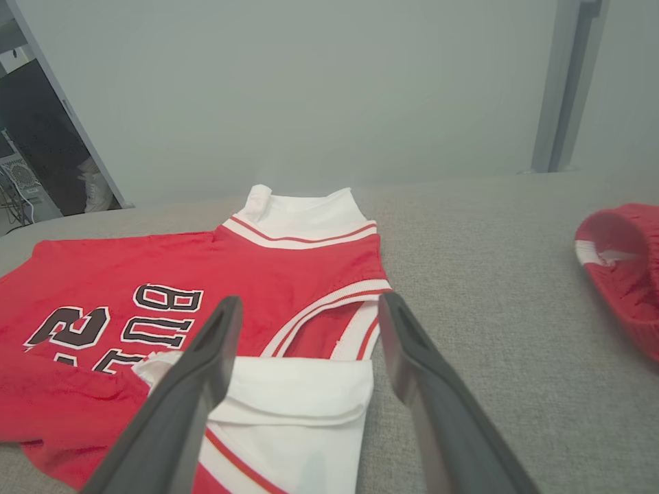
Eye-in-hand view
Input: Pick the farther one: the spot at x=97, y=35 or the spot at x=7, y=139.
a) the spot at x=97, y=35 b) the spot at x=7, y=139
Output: b)
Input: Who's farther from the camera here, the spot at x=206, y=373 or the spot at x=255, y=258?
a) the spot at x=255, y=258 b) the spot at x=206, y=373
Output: a)
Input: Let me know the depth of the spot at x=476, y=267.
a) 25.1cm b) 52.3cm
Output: a)
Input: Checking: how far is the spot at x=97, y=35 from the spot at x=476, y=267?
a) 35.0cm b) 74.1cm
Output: b)
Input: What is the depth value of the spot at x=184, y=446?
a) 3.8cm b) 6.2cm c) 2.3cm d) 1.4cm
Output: b)
